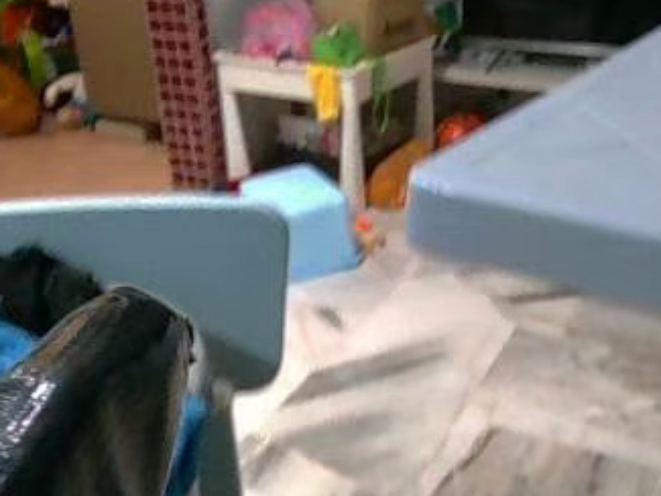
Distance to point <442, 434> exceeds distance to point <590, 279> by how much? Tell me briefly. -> Around 0.984 metres deeper.
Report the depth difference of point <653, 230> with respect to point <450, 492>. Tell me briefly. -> Just about -0.880 metres.
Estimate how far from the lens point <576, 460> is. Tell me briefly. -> Its depth is about 1.315 metres.
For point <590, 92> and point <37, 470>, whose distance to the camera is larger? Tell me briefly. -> It's point <590, 92>.
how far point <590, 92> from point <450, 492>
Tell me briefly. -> approx 0.828 metres
